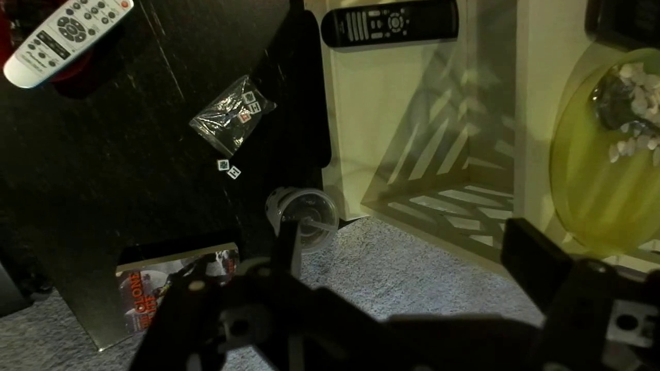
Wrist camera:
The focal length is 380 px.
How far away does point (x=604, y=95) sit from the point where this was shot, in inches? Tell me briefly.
Point (x=604, y=95) sits 13.0 in from the camera.

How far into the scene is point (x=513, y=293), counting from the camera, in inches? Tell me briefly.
The depth of point (x=513, y=293) is 62.3 in.

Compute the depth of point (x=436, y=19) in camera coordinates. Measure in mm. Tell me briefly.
The distance between the lens and point (x=436, y=19) is 610 mm.

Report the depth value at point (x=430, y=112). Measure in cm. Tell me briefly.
From the lens, point (x=430, y=112) is about 65.8 cm away.

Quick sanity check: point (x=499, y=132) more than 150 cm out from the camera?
No.

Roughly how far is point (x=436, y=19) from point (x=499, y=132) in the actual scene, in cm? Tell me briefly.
The straight-line distance between point (x=436, y=19) and point (x=499, y=132) is 21.4 cm.

